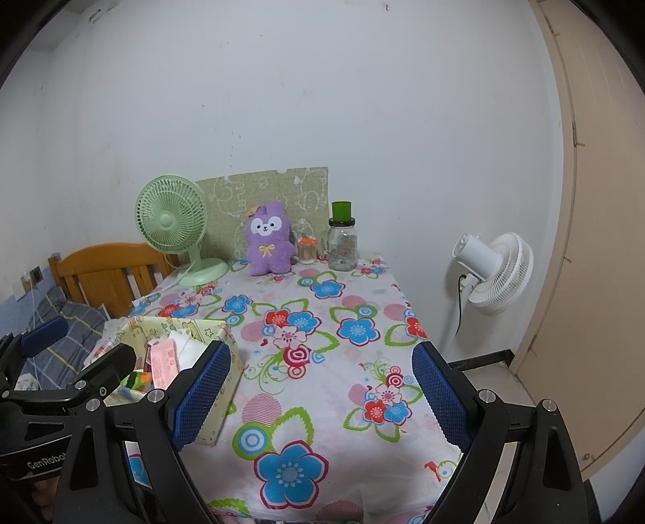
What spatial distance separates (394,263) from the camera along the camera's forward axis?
84.0 centimetres

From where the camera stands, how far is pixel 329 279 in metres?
0.654

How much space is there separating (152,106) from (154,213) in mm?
465

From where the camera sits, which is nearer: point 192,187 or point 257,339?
point 257,339

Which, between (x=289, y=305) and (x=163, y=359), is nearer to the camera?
(x=163, y=359)

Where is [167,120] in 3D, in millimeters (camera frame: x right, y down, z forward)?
(-515, -526, 597)

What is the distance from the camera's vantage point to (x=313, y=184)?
72.7 cm

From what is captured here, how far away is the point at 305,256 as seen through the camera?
742 mm

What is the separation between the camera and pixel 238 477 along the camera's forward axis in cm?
20.5

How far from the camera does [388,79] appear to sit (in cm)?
57.3

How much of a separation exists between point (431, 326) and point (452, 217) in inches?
18.12

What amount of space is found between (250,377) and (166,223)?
1.425 ft

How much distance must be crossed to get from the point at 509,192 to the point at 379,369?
2.834ft

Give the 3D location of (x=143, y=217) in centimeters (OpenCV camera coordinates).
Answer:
(-46.7, -15.5, 52.1)

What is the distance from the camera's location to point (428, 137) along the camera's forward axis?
0.654 metres

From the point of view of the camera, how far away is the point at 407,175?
2.330 ft
